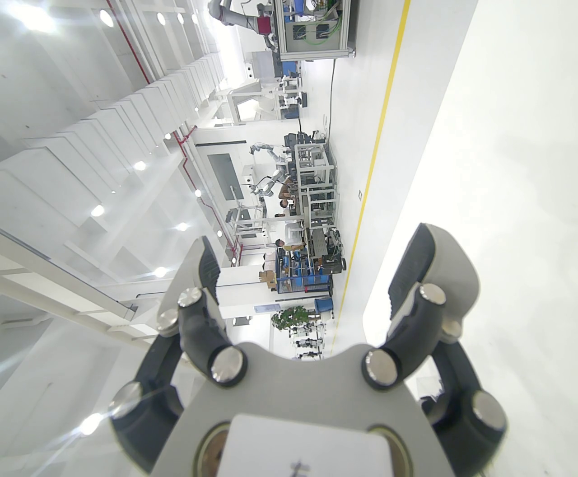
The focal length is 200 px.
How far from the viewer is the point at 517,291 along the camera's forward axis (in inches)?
8.35

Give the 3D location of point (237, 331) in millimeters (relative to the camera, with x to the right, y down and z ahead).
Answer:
(-2538, 3964, 7344)

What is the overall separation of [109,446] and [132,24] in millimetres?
8626

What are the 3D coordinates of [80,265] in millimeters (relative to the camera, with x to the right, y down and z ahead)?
(-4443, 827, 3944)

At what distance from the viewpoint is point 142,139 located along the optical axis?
424.0cm

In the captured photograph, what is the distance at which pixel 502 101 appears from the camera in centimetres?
20.9

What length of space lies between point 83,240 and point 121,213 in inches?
30.74

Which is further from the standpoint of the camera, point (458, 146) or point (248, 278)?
point (248, 278)

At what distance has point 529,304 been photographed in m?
0.202

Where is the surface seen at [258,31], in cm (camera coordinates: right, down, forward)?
(-60.1, -237.6, 249.7)

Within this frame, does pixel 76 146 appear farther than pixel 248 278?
No

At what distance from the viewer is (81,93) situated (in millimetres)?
3774

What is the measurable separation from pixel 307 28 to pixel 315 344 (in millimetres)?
7823

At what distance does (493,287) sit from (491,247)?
4.7 cm

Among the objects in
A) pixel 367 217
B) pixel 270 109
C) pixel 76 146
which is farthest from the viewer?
pixel 270 109

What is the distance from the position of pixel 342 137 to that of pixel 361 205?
1326 mm

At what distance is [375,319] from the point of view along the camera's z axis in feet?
2.221

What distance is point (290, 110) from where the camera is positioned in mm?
6209

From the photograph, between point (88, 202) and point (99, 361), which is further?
point (99, 361)

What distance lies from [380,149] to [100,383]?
6.667m

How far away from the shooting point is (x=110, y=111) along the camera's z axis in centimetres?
360.3

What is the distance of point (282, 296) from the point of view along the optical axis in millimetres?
5789

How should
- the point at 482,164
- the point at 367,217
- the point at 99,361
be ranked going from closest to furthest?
the point at 482,164 → the point at 367,217 → the point at 99,361
